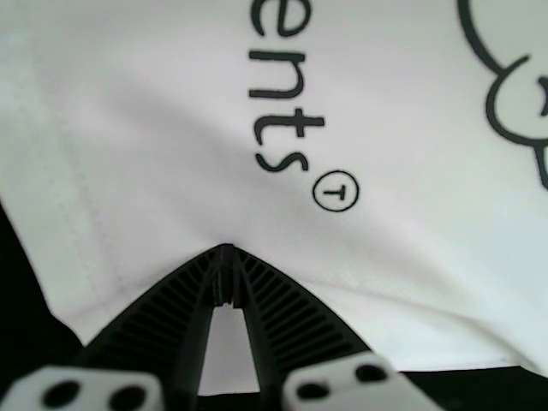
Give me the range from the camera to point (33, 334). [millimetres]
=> Seen from the camera, point (33, 334) lies at a depth of 144 mm.
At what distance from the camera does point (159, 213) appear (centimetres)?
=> Point (159, 213) lies at roughly 14.0 cm from the camera.
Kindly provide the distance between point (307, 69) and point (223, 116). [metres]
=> distance from point (307, 69) to point (223, 116) is roughly 0.029 m
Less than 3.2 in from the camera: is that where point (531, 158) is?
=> no
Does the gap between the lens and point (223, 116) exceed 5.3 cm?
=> yes
